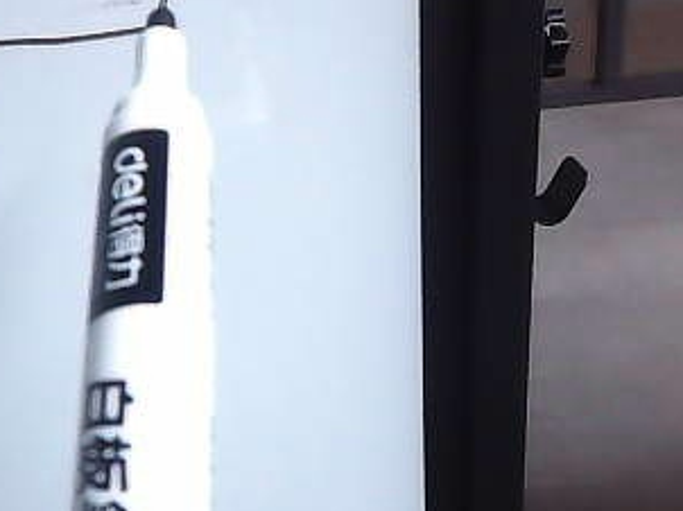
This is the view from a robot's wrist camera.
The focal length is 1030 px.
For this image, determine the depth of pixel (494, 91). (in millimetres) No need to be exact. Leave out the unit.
357

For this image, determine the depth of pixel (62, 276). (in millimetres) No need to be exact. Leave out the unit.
376

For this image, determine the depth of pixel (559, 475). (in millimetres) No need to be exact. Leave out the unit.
1626

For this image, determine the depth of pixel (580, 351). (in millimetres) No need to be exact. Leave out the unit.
1969

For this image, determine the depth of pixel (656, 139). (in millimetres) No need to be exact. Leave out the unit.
3020

